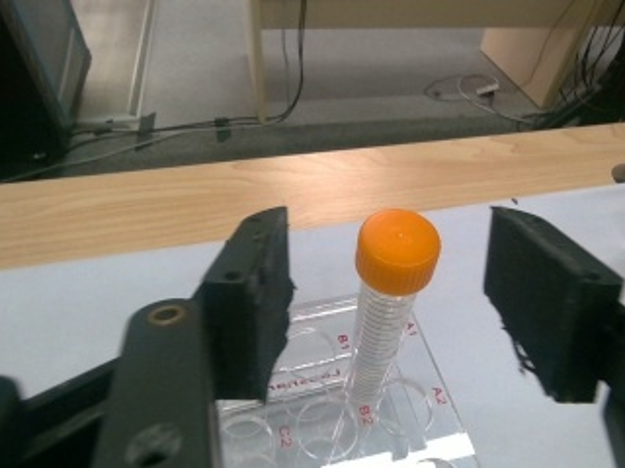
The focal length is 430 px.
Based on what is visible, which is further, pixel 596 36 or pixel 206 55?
pixel 206 55

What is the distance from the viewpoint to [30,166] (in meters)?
1.256

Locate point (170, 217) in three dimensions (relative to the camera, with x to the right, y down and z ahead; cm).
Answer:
(-9.7, -1.2, 30.2)

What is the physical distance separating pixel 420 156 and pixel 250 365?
1.027ft

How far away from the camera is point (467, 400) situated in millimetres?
197

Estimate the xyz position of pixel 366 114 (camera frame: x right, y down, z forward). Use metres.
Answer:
(0.206, -0.457, 1.604)

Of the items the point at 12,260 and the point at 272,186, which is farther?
the point at 272,186

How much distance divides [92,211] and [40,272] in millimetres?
71

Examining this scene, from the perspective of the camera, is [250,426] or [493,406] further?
[493,406]

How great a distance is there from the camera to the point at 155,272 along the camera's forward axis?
24.4 centimetres

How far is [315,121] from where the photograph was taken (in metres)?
1.555

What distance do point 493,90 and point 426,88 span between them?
28.3 cm

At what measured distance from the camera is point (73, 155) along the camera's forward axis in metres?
1.388

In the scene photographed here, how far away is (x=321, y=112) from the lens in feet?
5.268

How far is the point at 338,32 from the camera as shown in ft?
6.992

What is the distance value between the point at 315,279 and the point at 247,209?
9.2 cm

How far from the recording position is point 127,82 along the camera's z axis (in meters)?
1.705

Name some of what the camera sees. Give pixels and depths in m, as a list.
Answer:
- orange cap (395, 289): 0.101 m
